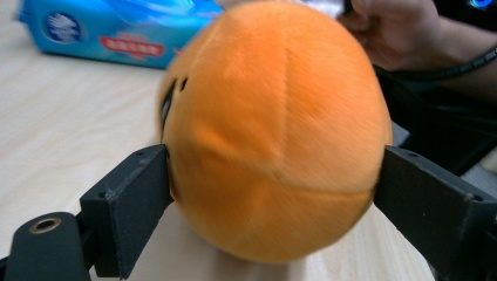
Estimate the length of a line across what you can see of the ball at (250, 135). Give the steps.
Actual size ≈ 7.6 cm
Endpoints: (169, 152), (386, 107)
Apparent size = √((386 − 169)² + (152 − 107)²) = 222 px
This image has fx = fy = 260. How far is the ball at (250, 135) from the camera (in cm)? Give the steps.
Depth = focal length × actual size / apparent size = 260 × 7.6 / 222 = 8.9 cm
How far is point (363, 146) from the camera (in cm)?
8.0
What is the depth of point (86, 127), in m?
0.195
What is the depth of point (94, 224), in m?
0.061
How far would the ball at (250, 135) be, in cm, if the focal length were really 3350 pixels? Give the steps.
Depth = focal length × actual size / apparent size = 3350 × 7.6 / 222 = 114.7 cm
